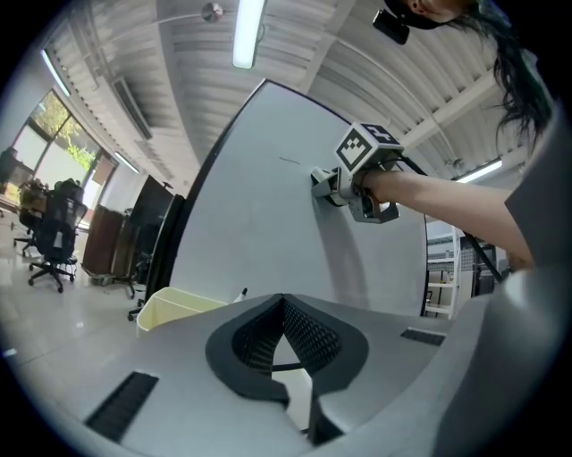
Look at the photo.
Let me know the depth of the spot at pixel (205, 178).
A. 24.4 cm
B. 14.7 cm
A.
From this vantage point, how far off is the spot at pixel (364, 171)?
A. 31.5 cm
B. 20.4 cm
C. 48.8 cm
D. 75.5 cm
B.
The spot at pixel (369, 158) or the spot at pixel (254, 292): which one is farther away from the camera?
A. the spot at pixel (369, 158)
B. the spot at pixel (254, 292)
B.
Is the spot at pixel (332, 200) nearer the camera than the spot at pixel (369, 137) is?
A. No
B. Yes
A.
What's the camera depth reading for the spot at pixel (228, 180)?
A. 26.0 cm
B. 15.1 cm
A.
